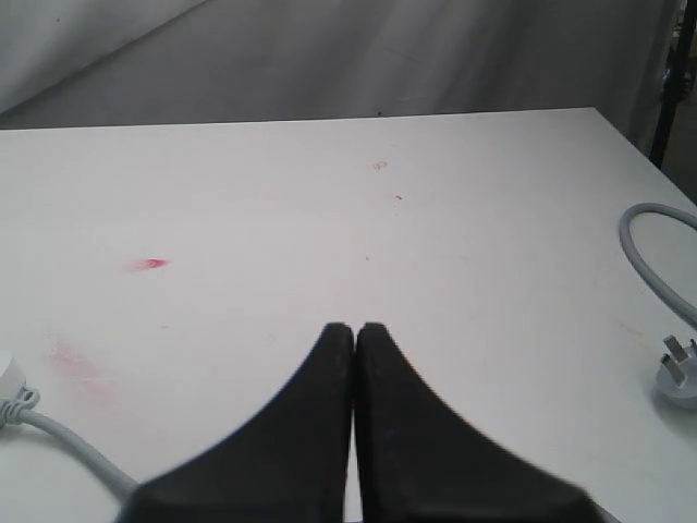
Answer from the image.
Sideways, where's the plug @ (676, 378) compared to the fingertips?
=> In the left-right direction, the plug @ (676, 378) is displaced from the claw by 6.9 in to the right.
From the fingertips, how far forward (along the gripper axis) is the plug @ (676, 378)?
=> The plug @ (676, 378) lies ahead of the gripper tips, along the gripper axis, by 5.6 in.
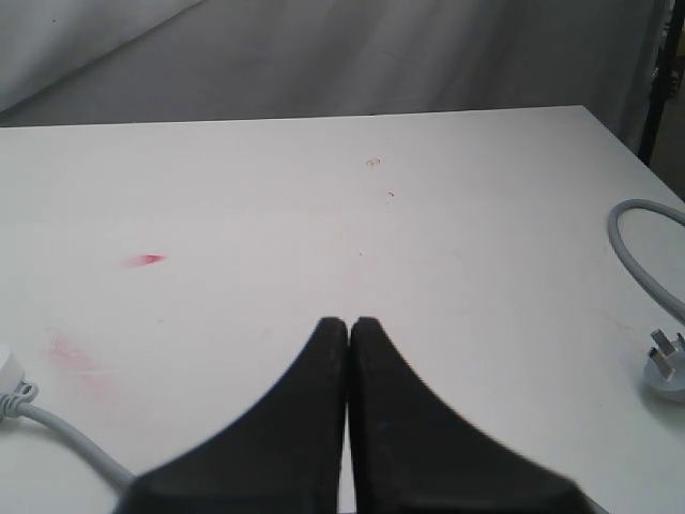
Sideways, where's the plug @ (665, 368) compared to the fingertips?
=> In the left-right direction, the plug @ (665, 368) is displaced from the claw by 6.9 in to the right.
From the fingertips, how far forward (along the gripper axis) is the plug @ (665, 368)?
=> The plug @ (665, 368) lies ahead of the gripper tips, along the gripper axis, by 5.7 in.
